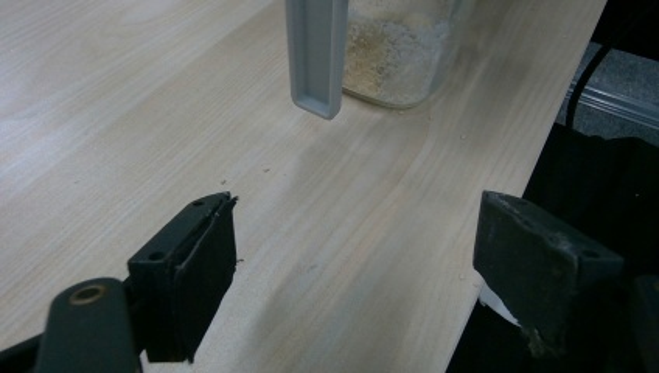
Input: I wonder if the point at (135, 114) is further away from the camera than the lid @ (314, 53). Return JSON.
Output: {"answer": true}
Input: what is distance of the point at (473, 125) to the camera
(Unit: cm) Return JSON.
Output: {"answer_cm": 17.0}
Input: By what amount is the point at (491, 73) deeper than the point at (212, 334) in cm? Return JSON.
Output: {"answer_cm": 7.1}
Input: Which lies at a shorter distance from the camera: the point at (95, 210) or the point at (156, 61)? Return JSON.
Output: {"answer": "point at (95, 210)"}
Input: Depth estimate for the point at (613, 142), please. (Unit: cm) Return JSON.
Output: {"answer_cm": 28.5}
